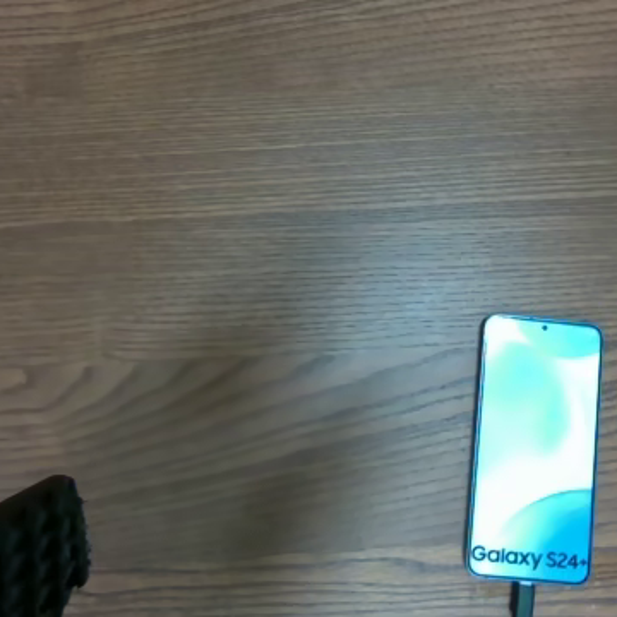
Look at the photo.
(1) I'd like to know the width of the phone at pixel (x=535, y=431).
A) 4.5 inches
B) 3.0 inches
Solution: B)
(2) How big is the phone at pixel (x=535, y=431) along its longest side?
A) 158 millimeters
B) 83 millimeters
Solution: A)
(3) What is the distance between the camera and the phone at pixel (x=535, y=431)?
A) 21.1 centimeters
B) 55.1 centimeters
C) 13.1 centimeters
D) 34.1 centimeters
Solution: D)
